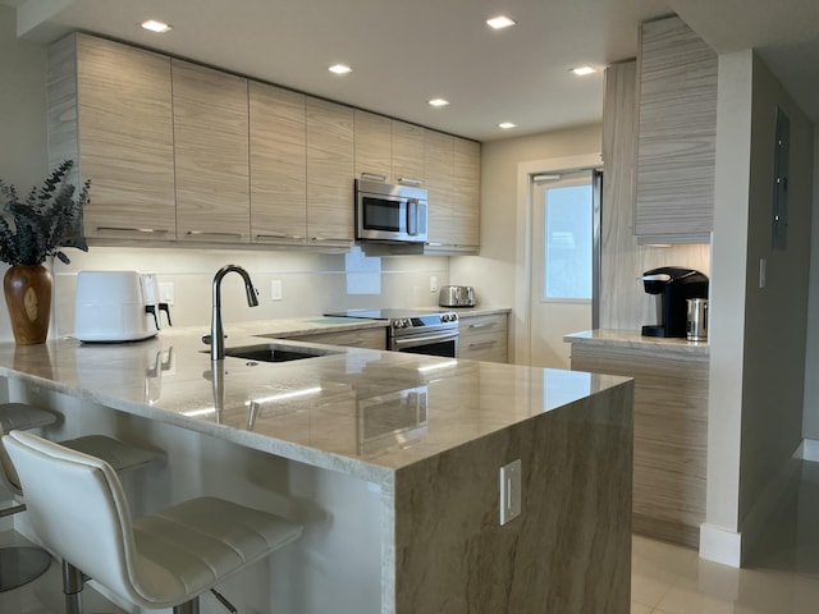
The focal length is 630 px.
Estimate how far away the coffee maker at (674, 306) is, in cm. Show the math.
Edge pixels: (675, 266), (675, 338)
Physical size ≈ 32.9 cm
Size in the image = 338 − 266 = 72 px
Distance = focal length × physical size ÷ size in the image = 630 × 32.9 ÷ 72 = 287.9 cm
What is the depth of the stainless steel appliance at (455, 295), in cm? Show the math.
Edge pixels: (438, 296), (475, 296)
Physical size ≈ 30.2 cm
Size in the image = 475 − 438 = 37 px
Distance = focal length × physical size ÷ size in the image = 630 × 30.2 ÷ 37 = 514.2 cm
